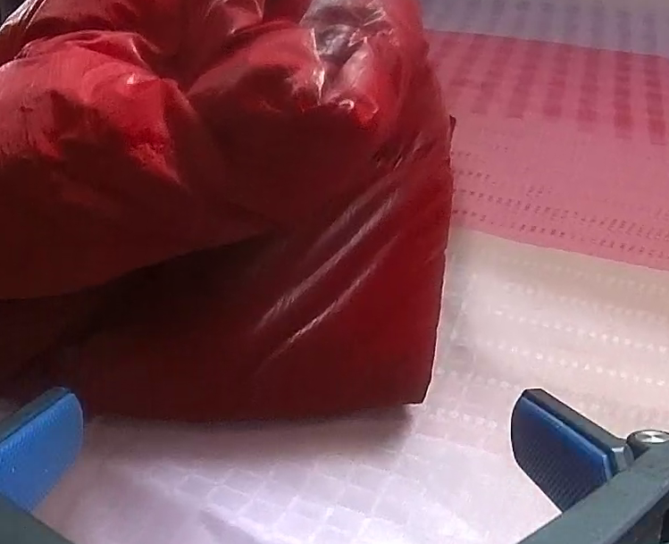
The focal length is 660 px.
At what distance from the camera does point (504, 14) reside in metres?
0.623

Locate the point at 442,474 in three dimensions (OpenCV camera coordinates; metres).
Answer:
(0.043, 0.080, 0.250)

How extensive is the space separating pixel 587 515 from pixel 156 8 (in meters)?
0.228

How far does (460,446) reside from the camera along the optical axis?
0.852 ft

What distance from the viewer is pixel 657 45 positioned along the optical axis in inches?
21.77

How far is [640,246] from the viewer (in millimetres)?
341

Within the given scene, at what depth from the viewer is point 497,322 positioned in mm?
310

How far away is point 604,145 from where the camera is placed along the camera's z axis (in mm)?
425

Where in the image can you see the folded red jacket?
(199, 177)

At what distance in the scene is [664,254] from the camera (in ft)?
1.092

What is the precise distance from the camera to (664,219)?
356 mm

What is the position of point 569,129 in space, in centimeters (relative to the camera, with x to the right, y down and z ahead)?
(16.9, -10.0, 44.8)
